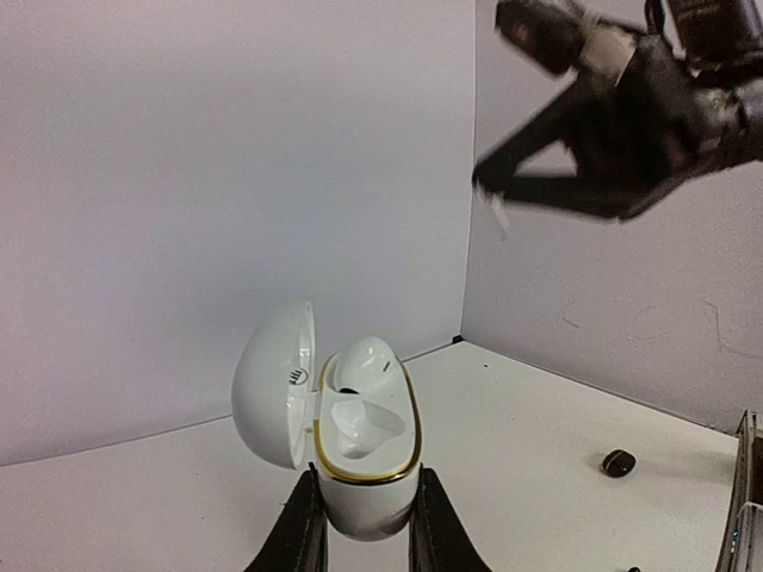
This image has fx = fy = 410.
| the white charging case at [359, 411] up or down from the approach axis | Up. |
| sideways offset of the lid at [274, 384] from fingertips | Left 2.0 cm. |
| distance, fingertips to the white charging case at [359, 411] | 2.4 cm. |
